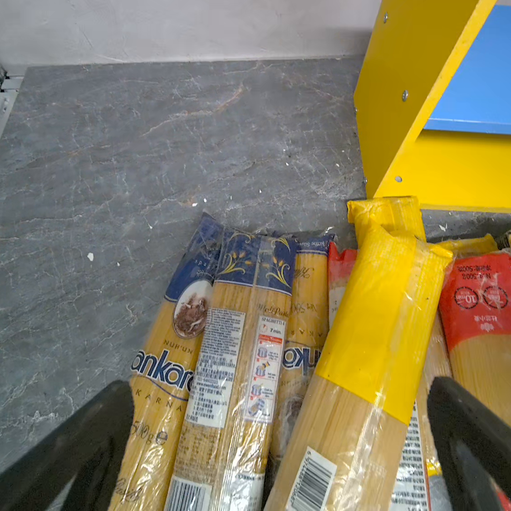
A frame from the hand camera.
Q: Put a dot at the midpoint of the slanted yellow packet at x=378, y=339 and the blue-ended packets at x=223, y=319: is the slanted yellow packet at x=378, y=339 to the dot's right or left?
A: Right
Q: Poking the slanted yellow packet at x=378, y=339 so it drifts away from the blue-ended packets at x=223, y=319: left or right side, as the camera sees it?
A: Left
